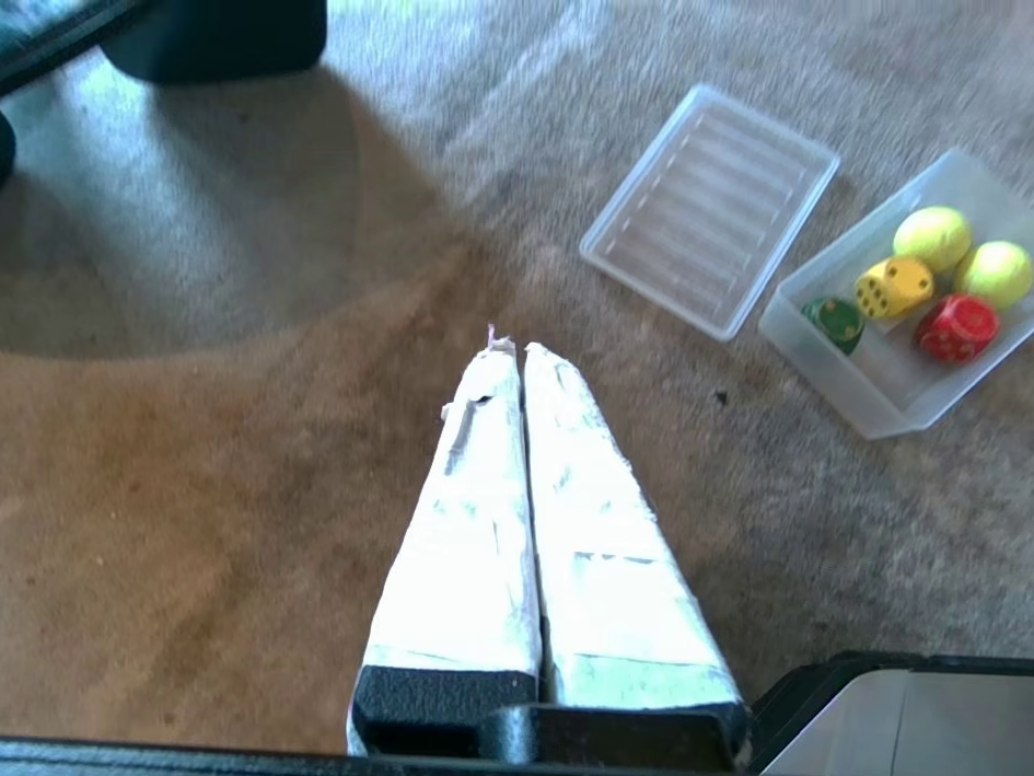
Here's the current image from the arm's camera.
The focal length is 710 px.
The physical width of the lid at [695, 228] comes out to 19 cm.
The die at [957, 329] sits 68 cm from the camera.
